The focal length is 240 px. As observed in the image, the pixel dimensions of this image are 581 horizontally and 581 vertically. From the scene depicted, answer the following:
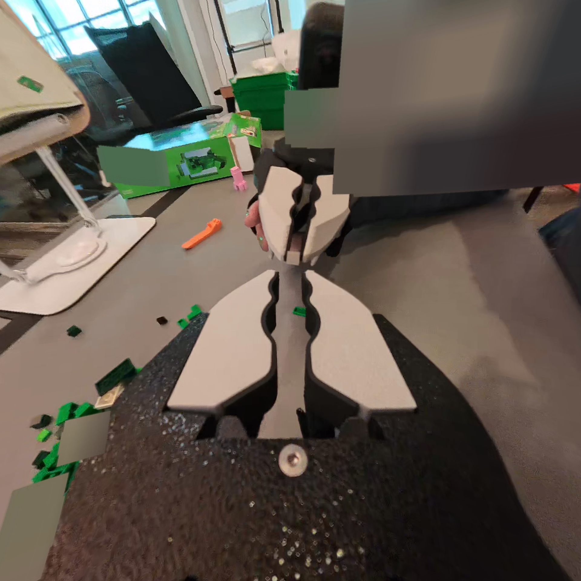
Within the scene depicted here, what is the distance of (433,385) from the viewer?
0.069m

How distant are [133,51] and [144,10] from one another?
3.812 m

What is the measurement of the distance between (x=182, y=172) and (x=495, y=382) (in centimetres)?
59.8

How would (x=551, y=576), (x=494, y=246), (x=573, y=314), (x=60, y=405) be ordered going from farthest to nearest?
(x=494, y=246)
(x=60, y=405)
(x=573, y=314)
(x=551, y=576)

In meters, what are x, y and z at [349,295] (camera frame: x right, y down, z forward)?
(0.026, 0.002, 0.106)

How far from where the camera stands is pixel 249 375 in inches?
2.79

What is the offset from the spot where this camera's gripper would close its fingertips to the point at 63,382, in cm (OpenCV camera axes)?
(-22.4, 10.0, 9.6)

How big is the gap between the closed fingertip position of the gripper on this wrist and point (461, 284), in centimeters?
19.5

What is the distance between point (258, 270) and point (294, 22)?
177.17 inches

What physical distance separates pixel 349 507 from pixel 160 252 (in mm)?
402

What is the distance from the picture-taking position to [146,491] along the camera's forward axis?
0.148 ft

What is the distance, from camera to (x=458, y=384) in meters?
0.182

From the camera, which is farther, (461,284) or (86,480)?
(461,284)

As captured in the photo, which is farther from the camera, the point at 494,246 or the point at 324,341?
the point at 494,246

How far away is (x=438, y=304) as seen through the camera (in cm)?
23.1

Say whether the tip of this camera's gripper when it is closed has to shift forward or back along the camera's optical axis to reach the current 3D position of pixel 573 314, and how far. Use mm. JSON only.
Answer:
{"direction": "forward", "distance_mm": 59}

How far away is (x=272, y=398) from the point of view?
76 mm

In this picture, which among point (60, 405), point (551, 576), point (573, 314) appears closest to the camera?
point (551, 576)

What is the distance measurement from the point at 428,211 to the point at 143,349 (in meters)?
0.378

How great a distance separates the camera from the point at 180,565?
38mm

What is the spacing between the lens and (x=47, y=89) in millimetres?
319

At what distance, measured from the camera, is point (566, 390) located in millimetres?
168

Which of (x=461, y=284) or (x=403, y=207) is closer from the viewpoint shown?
(x=461, y=284)

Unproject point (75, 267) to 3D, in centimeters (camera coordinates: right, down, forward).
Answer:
(-32.4, -3.5, 36.8)

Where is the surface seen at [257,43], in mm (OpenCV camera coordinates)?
(-453, -3442, 3396)

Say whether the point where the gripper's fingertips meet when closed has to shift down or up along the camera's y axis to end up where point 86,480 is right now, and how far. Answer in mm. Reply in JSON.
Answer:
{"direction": "down", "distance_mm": 48}

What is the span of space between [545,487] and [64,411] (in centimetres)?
34.6
